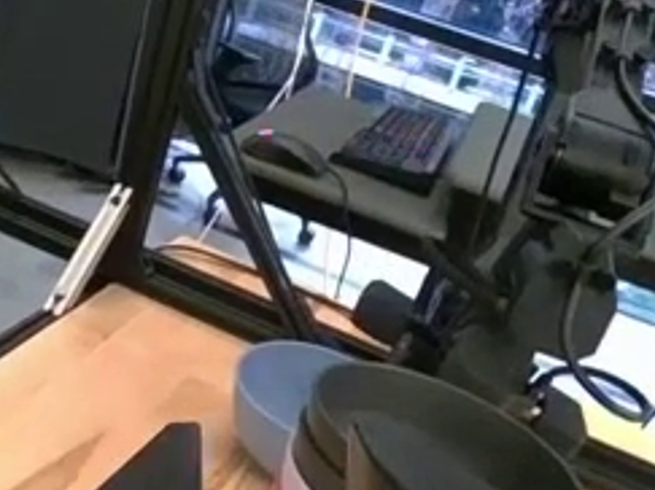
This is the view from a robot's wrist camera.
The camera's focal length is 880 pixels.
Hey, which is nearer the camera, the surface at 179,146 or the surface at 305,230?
The surface at 179,146

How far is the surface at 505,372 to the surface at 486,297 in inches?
2.2 inches

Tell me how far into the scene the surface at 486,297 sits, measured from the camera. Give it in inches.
24.6 inches

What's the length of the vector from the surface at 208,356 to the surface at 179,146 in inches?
8.5 inches

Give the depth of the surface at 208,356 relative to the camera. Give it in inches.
33.3 inches

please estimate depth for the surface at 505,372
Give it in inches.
24.8 inches

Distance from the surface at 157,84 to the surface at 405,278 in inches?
21.4 inches

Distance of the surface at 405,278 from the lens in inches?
50.0 inches

